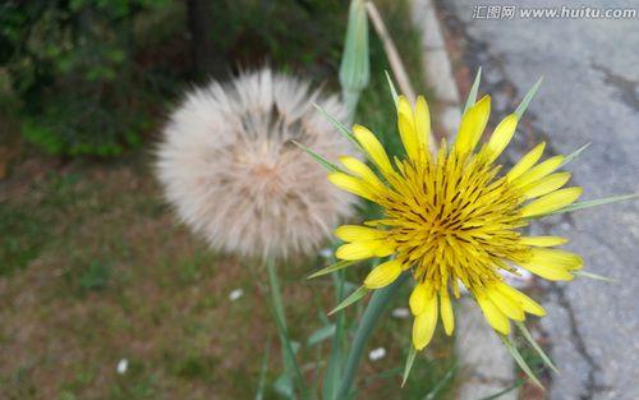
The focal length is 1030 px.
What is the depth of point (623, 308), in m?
0.241
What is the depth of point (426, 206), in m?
0.229
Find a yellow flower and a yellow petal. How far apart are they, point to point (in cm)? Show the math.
Yellow flower: at (456, 219), depth ≈ 22.8 cm
Yellow petal: at (551, 202), depth ≈ 22.5 cm
Offset in the image plane ≈ 2.1 cm
Depth offset = 22.8 - 22.5 = 0.3 cm
Total distance = √(offset in the image plane² + depth offset²) = √(2.1² + 0.3²) = 2.1 cm
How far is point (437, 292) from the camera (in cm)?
22.7
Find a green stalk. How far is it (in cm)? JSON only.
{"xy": [366, 332], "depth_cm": 25.2}
